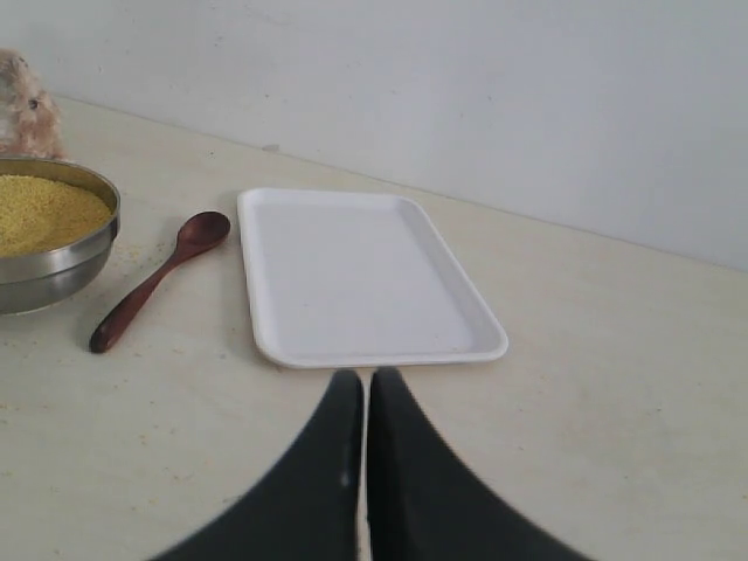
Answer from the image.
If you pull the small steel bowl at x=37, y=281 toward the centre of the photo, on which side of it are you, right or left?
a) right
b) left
a) right
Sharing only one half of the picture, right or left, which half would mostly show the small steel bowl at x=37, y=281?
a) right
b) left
b) left
